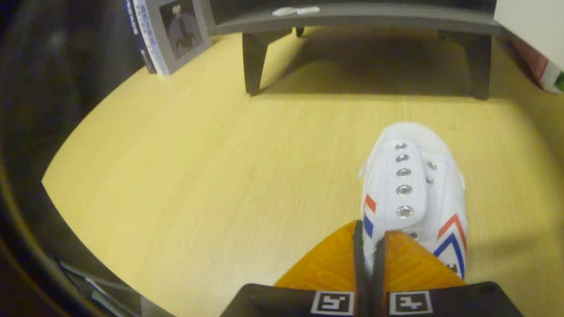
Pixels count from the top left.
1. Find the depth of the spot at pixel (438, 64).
The camera is 31.6 cm from the spot at pixel (438, 64).
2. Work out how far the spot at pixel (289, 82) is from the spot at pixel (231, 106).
roughly 9.4 cm
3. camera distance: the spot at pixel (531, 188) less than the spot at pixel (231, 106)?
yep
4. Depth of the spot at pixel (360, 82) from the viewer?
Close to 32.6 cm.
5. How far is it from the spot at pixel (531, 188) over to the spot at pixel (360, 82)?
27.0 cm or so.
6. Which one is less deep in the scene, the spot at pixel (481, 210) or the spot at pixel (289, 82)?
The spot at pixel (481, 210).
